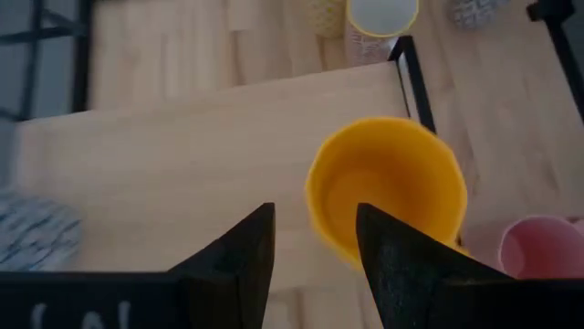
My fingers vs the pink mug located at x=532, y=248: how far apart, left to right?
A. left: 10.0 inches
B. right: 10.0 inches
B.
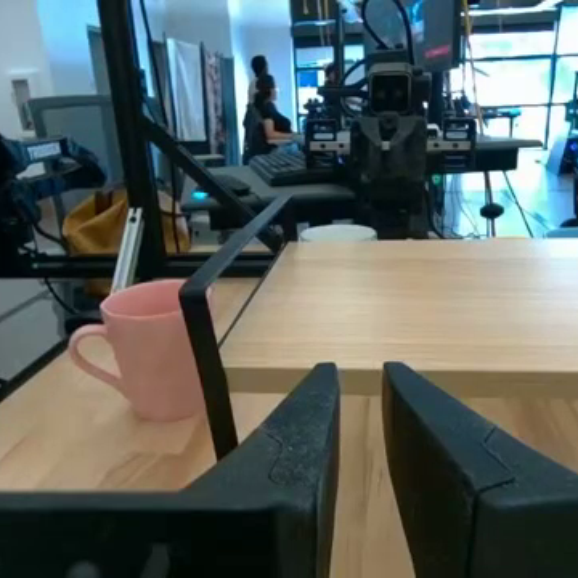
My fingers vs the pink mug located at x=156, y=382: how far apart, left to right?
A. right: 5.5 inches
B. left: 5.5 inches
B.
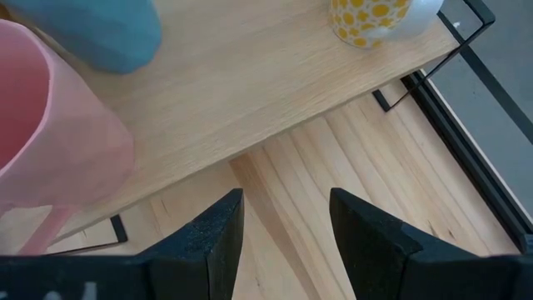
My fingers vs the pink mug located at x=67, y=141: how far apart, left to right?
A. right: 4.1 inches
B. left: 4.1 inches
B.
